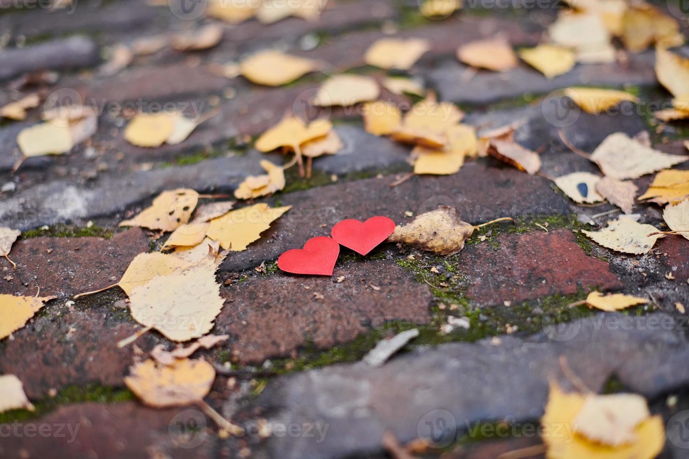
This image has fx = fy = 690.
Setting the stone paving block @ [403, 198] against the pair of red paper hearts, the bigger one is the stone paving block.
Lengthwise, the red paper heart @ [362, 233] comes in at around 35 millimeters.
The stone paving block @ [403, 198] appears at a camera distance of 423 millimeters.
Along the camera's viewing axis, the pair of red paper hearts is 385 millimeters out.
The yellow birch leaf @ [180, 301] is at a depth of 365 millimeters.
